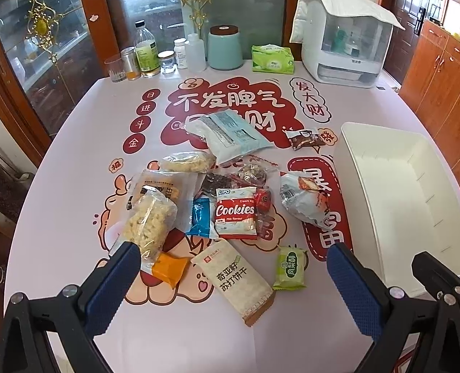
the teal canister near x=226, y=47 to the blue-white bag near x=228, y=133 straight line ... 34.0 centimetres
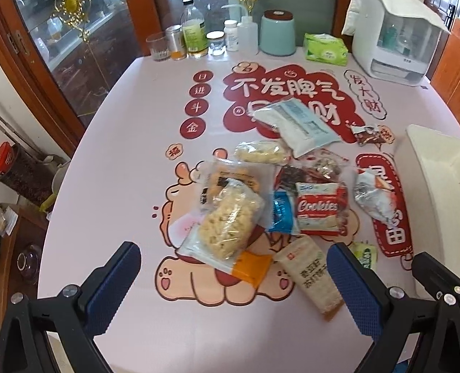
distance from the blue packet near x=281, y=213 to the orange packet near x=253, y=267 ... 8.6 centimetres
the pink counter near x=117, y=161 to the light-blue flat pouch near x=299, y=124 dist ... 36.3 centimetres
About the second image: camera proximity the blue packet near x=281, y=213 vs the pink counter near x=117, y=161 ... The blue packet
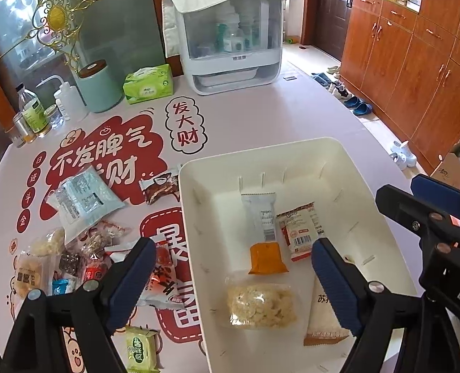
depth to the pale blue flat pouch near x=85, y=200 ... 32.8 centimetres
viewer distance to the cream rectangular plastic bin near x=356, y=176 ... 27.3 centimetres
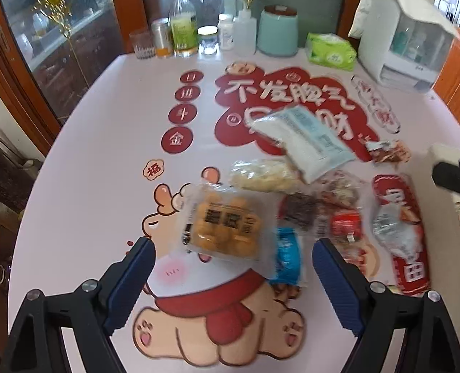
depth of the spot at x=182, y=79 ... 45.2 centimetres
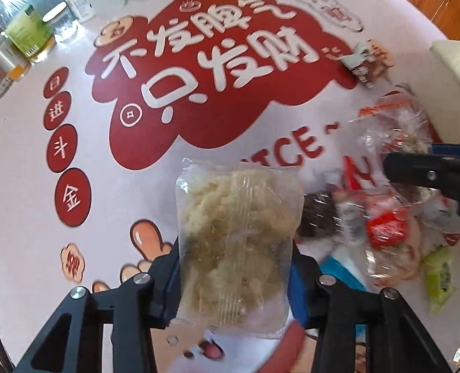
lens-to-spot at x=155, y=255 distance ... 16.9 centimetres
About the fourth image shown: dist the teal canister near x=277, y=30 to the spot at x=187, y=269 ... 54.6 centimetres
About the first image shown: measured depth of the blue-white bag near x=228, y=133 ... 40.9 centimetres
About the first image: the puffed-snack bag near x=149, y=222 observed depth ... 28.3 centimetres
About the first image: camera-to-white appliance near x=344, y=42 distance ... 46.3 centimetres
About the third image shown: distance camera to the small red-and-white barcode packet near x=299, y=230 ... 29.5 centimetres
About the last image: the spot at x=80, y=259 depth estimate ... 16.8 centimetres
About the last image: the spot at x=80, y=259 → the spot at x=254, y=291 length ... 17.0 centimetres
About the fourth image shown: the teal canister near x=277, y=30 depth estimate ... 44.0 centimetres
